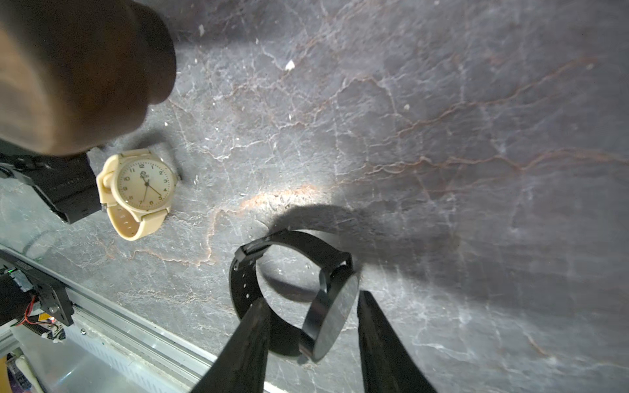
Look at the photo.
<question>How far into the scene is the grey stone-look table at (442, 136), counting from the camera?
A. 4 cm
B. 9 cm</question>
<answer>B</answer>
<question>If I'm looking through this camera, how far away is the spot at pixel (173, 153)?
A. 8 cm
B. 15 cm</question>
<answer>B</answer>
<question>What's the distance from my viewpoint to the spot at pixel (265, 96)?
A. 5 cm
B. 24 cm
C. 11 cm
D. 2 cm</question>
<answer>C</answer>
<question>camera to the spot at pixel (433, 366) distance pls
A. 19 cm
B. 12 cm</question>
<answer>B</answer>
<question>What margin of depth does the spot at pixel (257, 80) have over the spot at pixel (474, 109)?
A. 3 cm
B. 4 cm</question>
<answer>A</answer>
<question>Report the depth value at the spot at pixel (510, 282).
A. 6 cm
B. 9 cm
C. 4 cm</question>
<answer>B</answer>
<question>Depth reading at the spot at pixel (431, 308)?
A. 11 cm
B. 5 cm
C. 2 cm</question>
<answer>A</answer>
